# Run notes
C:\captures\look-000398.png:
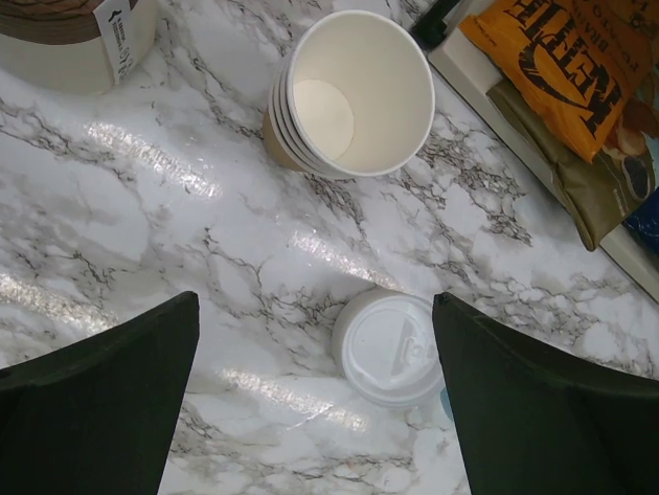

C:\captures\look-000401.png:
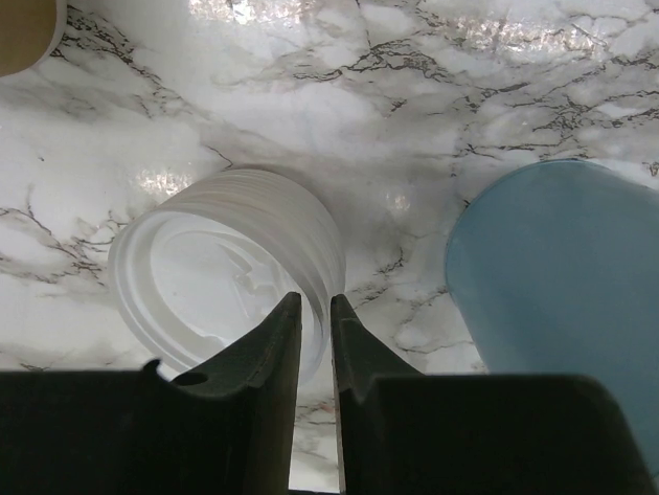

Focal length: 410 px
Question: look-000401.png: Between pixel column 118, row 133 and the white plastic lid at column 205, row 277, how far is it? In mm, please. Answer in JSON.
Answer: {"result_mm": 88}

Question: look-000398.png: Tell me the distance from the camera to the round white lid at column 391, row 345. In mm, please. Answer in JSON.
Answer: {"result_mm": 332}

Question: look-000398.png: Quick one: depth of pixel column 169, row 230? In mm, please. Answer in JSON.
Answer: {"result_mm": 316}

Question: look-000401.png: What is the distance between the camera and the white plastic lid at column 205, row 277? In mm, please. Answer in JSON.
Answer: {"result_mm": 166}

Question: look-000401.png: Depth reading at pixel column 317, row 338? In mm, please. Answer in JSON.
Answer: {"result_mm": 155}

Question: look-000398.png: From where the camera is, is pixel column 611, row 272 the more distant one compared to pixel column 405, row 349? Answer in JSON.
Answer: {"result": true}

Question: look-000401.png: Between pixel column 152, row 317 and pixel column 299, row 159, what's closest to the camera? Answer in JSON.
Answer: {"result": "pixel column 152, row 317"}

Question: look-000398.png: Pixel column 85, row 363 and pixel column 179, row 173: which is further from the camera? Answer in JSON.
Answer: {"result": "pixel column 179, row 173"}

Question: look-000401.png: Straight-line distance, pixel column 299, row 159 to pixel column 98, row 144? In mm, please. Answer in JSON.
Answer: {"result_mm": 97}

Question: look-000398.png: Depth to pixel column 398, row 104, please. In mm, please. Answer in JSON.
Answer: {"result_mm": 259}

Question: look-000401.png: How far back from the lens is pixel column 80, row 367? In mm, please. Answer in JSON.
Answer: {"result_mm": 260}

